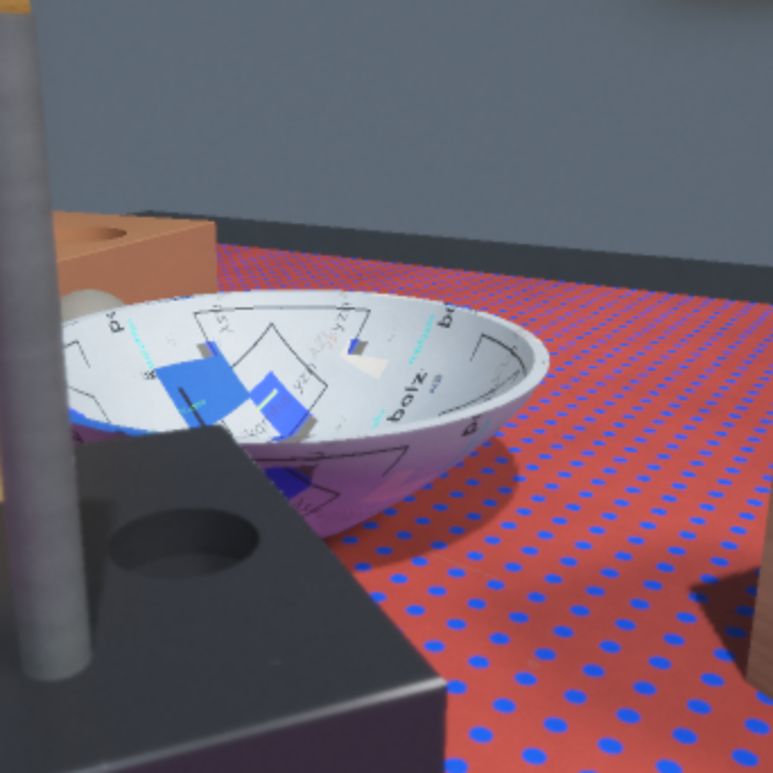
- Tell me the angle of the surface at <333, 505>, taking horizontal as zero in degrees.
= 43
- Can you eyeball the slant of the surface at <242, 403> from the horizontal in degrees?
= 41
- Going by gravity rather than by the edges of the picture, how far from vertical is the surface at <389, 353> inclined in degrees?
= 43
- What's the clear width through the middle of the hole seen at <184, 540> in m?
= 0.020
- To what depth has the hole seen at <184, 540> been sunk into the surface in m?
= 0.007
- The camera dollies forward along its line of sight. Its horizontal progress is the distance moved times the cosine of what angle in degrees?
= 18
